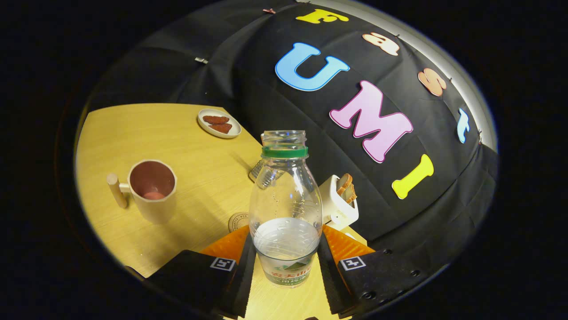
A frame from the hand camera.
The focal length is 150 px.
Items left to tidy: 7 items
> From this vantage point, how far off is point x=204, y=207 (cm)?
28.2 centimetres.
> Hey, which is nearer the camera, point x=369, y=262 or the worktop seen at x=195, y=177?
Point x=369, y=262.
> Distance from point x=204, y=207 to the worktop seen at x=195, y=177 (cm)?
10.3 centimetres.
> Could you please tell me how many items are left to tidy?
7 items
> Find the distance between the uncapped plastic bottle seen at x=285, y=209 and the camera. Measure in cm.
9.0 centimetres.
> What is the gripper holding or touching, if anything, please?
A clear plastic bottle
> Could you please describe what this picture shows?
A fisheye view shows a gripper at a light wooden table with a clear bottle, a mug and a small plate of food, beside a dark fabric backdrop decorated with colourful letters.
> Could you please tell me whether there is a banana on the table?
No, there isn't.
